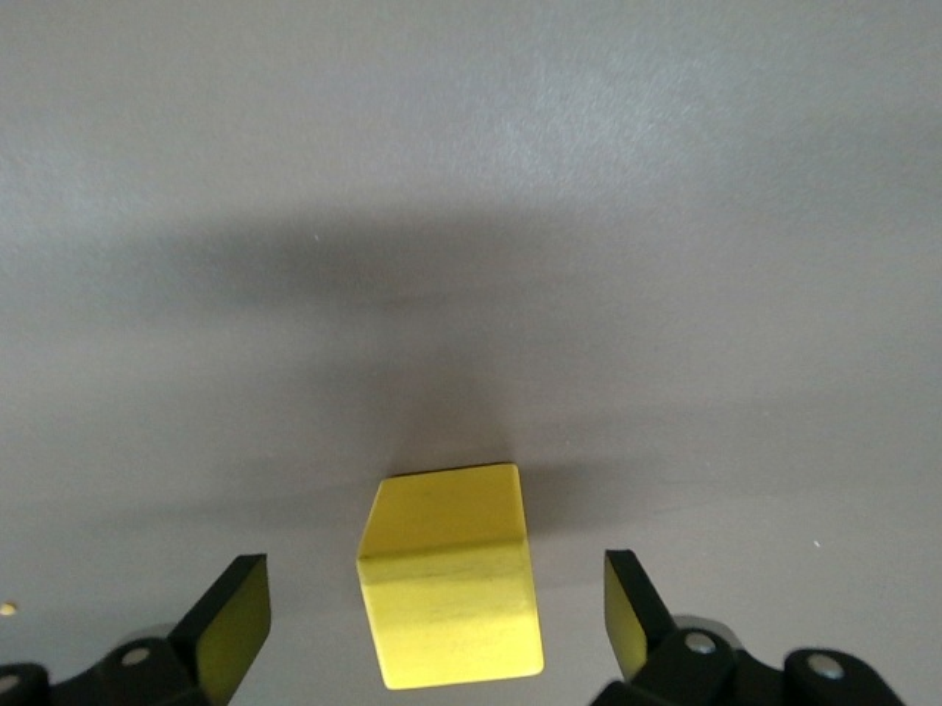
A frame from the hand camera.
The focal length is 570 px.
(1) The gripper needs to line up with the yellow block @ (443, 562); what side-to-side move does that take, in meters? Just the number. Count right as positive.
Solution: 0.002
